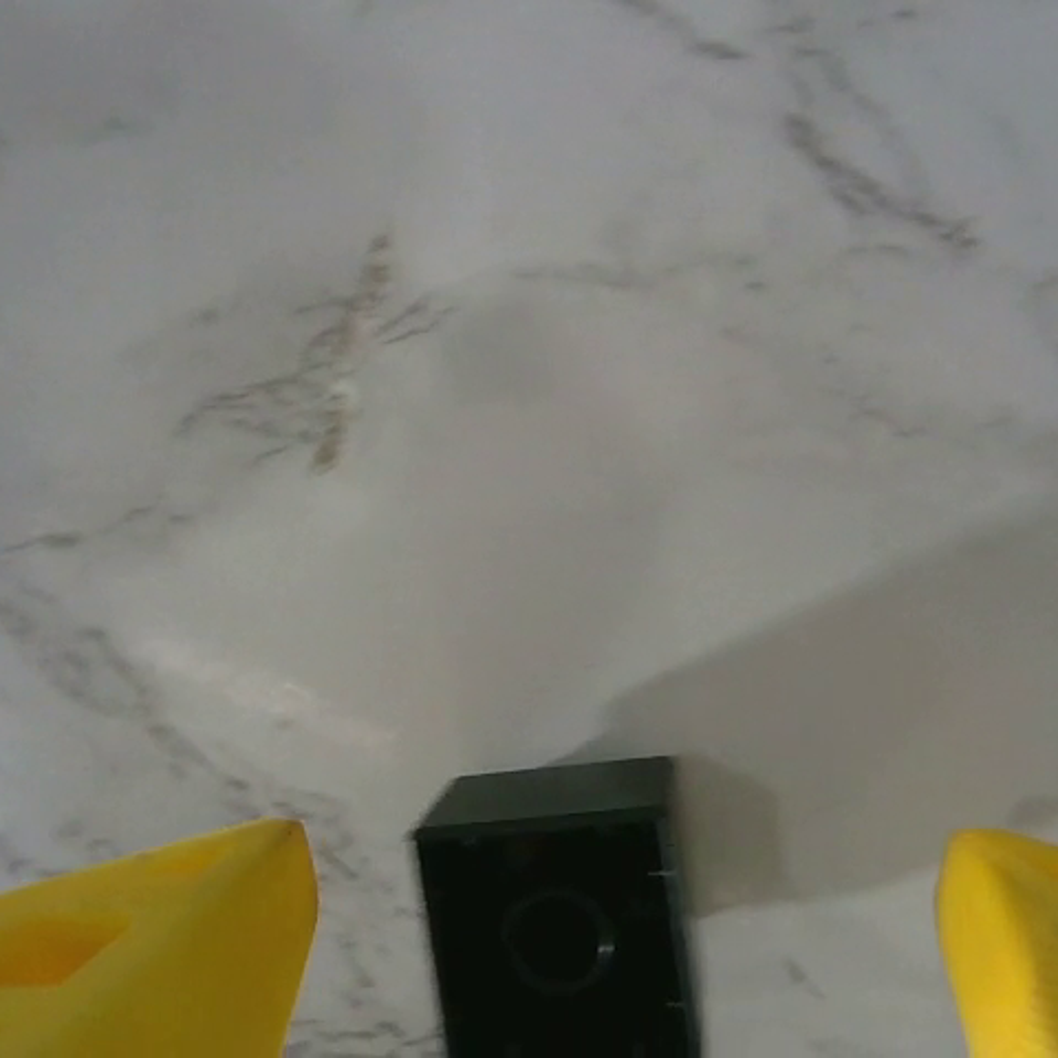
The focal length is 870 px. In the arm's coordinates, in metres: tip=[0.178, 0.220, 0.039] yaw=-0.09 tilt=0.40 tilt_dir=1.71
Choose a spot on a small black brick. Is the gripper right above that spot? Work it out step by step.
Small black brick: at (560, 937)
Where the gripper would land: (632, 847)
Gap right in the picture ≈ -0.009 m
Gap up in the picture ≈ -0.013 m
Picture right, in the arm's axes = (cos(yaw), sin(yaw)) = (cos(-0.09), sin(-0.09)) = (0.996, -0.090)
Picture up, in the arm's axes = (-sin(yaw), cos(yaw)) = (0.090, 0.996)
Move = gap right × picture right + gap up × picture up = -0.009 × (0.996, -0.090) + (-0.013) × (0.090, 0.996) = (-0.010, -0.012) m
New position = tip + move = (0.178, 0.220) + (-0.010, -0.012) = (0.168, 0.208) m
Length of the move = √((-0.010)² + (-0.012)²) = 0.016 m
Lined up (within 0.02 m)? 0.016 < 0.02, so yes
